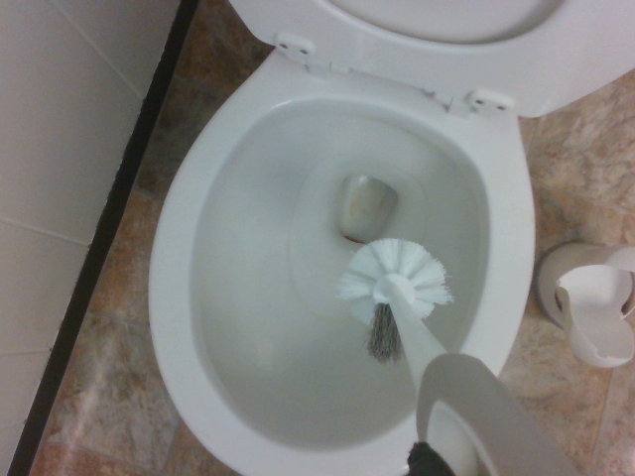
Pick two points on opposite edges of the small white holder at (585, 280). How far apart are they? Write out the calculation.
Real span ~ 17.7 cm
Opposite edges: (585, 244), (585, 361)
Span in pixels = 361 - 244 = 117 px
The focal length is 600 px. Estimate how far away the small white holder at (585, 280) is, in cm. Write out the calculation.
Depth = focal length * real span / span in pixels = 600 * 17.7 / 117 = 90.8 cm
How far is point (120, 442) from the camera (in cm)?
89.7
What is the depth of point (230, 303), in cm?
63.1
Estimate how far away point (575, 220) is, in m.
0.963
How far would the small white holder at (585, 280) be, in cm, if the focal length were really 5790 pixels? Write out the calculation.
Depth = focal length * real span / span in pixels = 5790 * 17.7 / 117 = 875.9 cm
